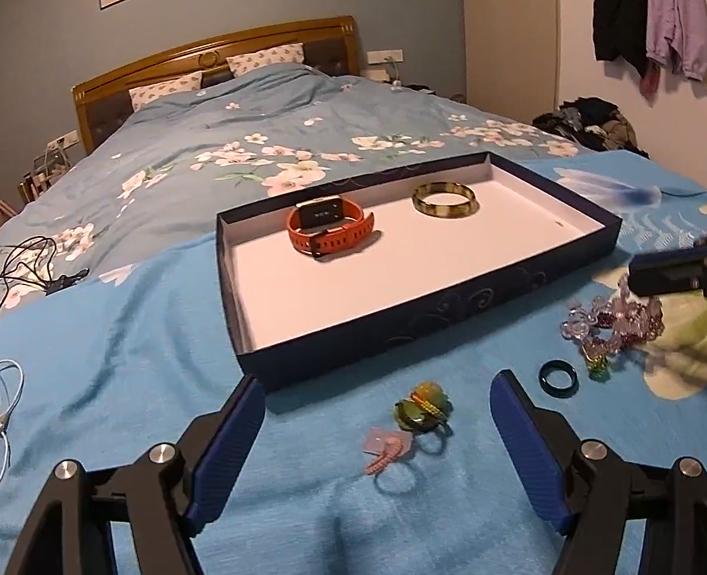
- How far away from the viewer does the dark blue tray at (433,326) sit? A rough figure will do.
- approx. 21 cm
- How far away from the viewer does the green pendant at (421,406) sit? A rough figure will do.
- approx. 16 cm
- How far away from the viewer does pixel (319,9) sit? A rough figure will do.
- approx. 181 cm
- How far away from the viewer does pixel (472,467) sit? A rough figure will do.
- approx. 14 cm
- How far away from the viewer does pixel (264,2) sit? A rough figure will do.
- approx. 168 cm
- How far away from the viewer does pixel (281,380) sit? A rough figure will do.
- approx. 19 cm
